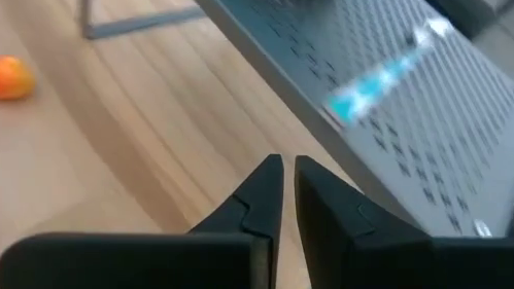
Forward gap along the approach axis between gripper tips and the small fruit at (x=5, y=83) (inches)? Tell me briefly.
The small fruit at (x=5, y=83): 5.2 inches.
Estimate how far the small fruit at (x=5, y=83) sits to the left or right of the gripper tips. In inches, please. Tell me briefly.
Estimate: 7.7 inches left.
